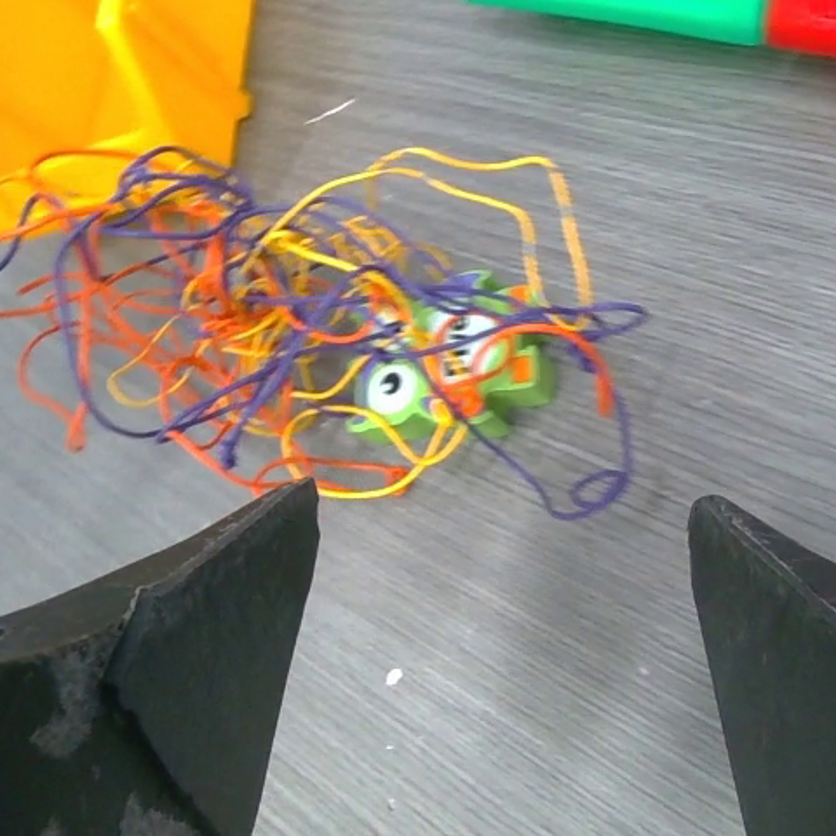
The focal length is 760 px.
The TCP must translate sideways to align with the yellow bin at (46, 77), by 23 cm to the left.
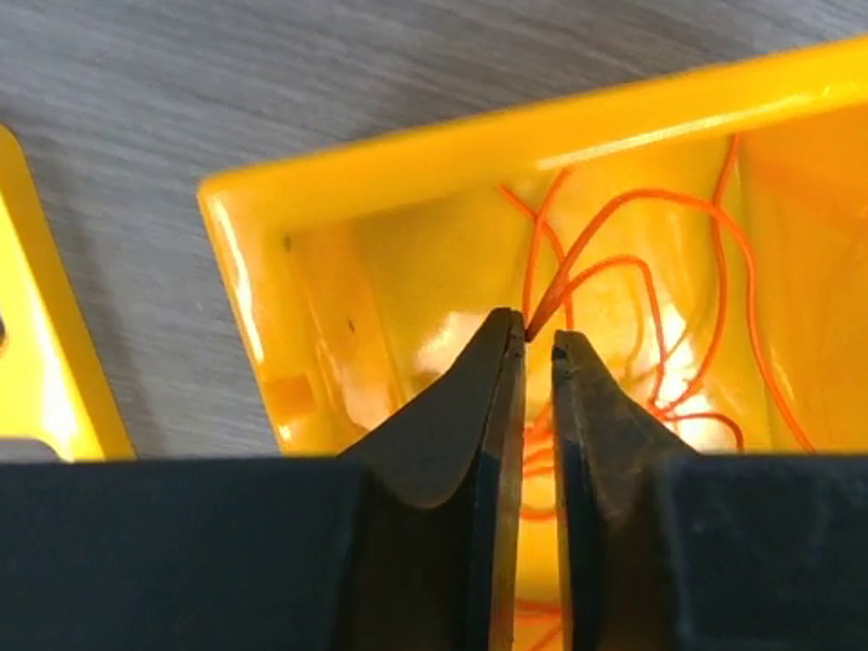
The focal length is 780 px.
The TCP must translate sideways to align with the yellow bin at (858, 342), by 6 cm to the right.
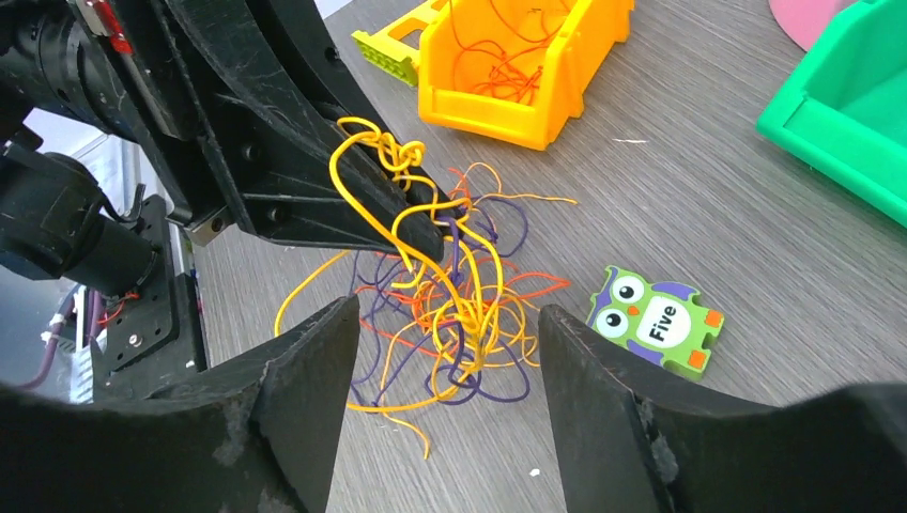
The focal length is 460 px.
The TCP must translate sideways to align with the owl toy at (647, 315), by 11 cm to the right.
